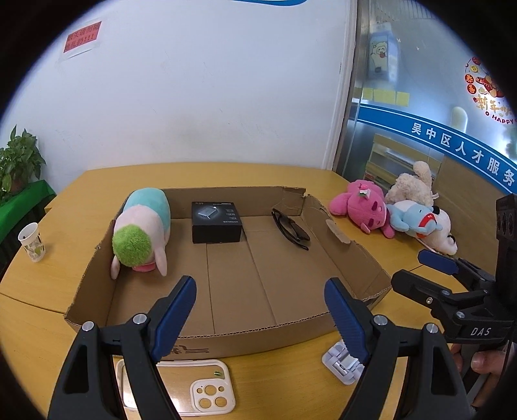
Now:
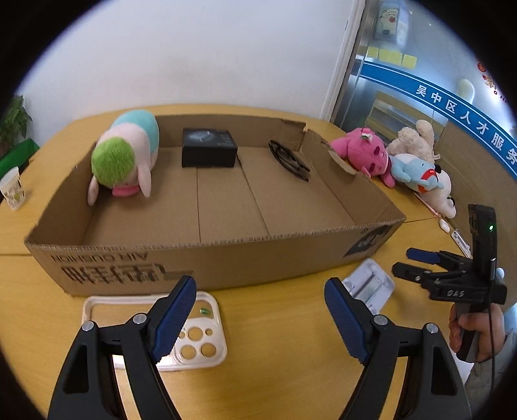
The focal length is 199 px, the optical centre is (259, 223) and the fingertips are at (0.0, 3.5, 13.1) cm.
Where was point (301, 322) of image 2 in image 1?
[302, 378]
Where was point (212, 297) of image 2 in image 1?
[223, 363]
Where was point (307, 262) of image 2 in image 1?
[303, 334]
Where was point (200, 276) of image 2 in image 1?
[213, 349]
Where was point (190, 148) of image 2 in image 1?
[199, 227]
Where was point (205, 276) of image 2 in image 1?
[217, 348]
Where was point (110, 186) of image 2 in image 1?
[130, 266]
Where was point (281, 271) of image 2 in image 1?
[281, 343]
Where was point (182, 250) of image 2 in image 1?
[199, 338]
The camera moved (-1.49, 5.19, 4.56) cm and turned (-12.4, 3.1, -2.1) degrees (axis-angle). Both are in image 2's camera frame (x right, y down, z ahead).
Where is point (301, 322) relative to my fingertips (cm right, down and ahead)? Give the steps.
Same point in image 1: (302, 378)
Lens distortion: too large to triangulate
Estimated depth ≈ 18.8 cm
Right of the camera ≈ 4.4 cm
Down from the camera ≈ 10.4 cm
Offset = (right, down, depth) − fingertips = (4.4, 10.4, 18.8) − (0.0, 3.5, 13.1) = (4.4, 6.9, 5.7) cm
Is that point where the fingertips would close? no
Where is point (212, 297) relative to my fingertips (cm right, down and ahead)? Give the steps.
Same point in image 1: (223, 363)
Lens distortion: too large to triangulate
Estimated depth ≈ 17.9 cm
Right of the camera ≈ -4.6 cm
Down from the camera ≈ 7.1 cm
Offset = (right, down, depth) − fingertips = (-4.6, 7.1, 17.9) − (0.0, 3.5, 13.1) = (-4.6, 3.6, 4.8) cm
Is that point where the fingertips would close? no
